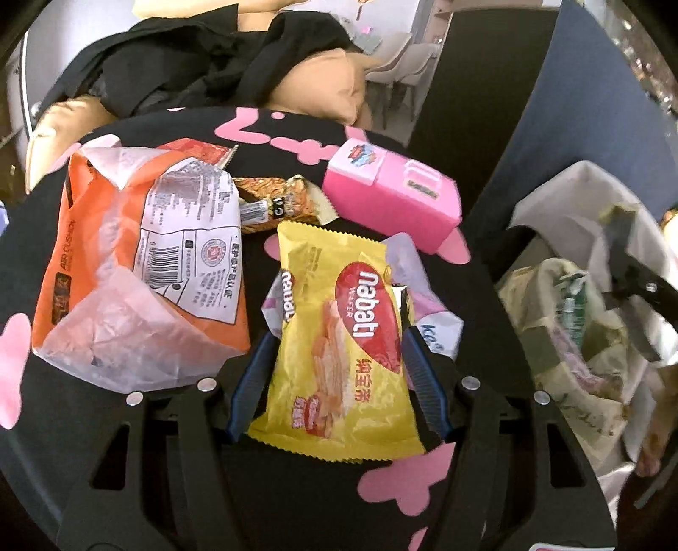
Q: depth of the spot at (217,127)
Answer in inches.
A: 11.0
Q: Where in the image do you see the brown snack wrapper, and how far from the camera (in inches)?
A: (280,199), 6.4 in
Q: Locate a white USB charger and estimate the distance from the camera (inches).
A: can't see any white USB charger
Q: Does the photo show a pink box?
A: yes
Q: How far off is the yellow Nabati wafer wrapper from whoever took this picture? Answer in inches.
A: 4.5
